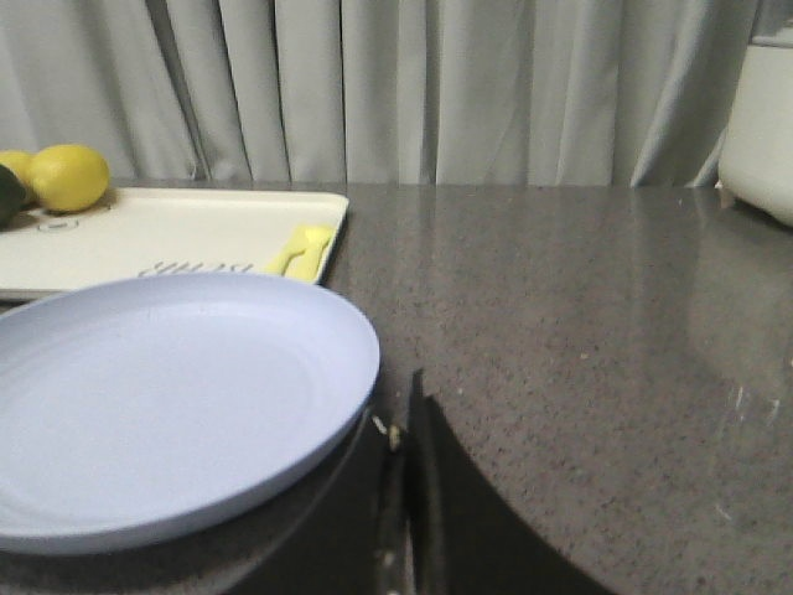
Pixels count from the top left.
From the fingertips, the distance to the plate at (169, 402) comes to 24.3 cm.
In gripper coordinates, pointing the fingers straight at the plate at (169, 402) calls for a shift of 12.3 cm left and 10.2 cm down.
